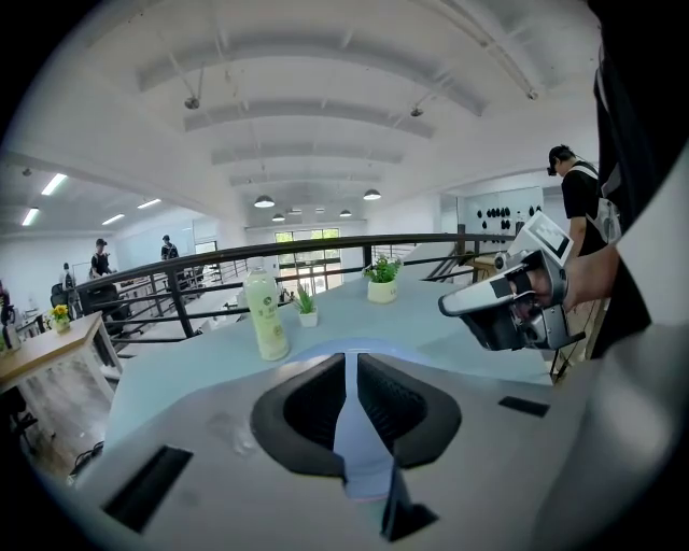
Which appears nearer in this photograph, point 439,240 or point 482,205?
point 439,240

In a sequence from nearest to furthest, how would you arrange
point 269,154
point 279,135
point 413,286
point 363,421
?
point 363,421 → point 413,286 → point 279,135 → point 269,154

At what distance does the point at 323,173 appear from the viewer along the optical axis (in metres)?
4.804

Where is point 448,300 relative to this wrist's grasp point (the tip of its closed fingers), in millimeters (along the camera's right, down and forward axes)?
(98, -26, 45)

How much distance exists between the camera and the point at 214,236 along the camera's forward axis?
4.238 m

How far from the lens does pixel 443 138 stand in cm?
310.8

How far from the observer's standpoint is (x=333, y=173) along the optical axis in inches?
192.64

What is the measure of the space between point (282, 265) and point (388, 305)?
7134 millimetres

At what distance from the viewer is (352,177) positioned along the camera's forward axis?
5215mm

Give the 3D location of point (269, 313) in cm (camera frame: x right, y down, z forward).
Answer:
(-15.2, 7.5, 29.3)

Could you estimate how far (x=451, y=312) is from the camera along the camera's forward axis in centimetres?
15.0

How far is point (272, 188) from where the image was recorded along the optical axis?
498.4cm

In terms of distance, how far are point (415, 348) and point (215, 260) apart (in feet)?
3.766

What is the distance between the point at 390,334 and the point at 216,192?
5.584 m

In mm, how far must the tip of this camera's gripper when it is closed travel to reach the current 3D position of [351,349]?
204

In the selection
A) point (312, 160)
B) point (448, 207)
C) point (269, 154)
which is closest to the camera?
point (269, 154)

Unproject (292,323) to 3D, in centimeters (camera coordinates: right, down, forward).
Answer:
(-17.0, 14.8, 47.1)

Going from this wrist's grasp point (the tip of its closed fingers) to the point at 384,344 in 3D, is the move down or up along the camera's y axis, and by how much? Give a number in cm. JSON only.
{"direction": "down", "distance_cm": 7.9}

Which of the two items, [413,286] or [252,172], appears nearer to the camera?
[413,286]

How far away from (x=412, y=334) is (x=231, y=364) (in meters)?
0.429

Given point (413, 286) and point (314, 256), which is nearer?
point (413, 286)

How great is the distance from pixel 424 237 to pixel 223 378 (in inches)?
56.40

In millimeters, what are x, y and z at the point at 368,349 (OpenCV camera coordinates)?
(39, 140, 289)

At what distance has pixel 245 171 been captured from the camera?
12.563 feet

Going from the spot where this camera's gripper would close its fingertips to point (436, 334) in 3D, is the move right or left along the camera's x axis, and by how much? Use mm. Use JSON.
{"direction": "right", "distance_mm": 214}

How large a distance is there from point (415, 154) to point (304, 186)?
3.885m

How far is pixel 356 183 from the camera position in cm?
558.0
